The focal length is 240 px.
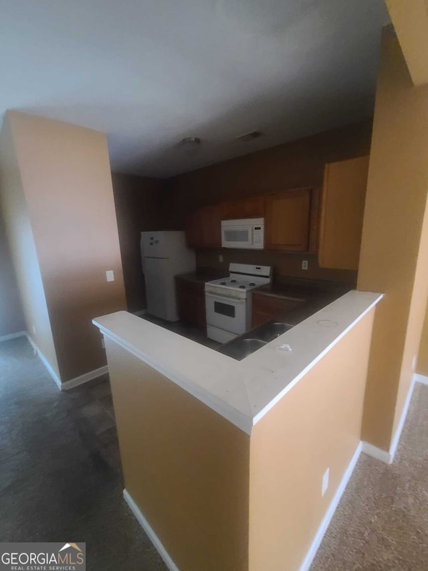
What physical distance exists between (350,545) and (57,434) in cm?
209

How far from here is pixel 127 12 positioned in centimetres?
108

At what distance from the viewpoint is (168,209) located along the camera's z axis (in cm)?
462

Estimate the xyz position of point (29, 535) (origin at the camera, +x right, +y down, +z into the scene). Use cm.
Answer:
(-98, 133, 126)

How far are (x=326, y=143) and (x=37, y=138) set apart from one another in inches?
111

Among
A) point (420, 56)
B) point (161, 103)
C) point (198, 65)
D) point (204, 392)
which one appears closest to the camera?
point (204, 392)

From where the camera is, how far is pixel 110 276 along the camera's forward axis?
2.60 m

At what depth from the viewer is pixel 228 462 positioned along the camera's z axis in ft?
2.14

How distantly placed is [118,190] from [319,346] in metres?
4.18

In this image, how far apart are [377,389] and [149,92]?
2606mm

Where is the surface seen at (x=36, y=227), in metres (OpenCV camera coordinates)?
(-1.56, -0.51, 2.07)

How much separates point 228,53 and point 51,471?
2.88 meters

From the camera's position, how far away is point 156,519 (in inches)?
44.9

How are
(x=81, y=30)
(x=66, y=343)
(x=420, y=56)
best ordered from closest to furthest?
(x=420, y=56), (x=81, y=30), (x=66, y=343)

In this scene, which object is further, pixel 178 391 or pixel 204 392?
pixel 178 391

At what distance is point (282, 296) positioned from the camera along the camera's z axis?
8.76 ft

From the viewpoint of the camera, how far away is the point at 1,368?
2842 mm

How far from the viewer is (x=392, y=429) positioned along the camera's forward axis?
5.19 feet

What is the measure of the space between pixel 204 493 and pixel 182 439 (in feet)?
0.58

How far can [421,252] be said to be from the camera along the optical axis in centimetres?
134

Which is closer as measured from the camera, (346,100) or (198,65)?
(198,65)

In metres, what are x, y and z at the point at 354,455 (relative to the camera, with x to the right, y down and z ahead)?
(0.95, 1.15, 1.60)

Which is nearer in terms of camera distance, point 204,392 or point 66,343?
point 204,392
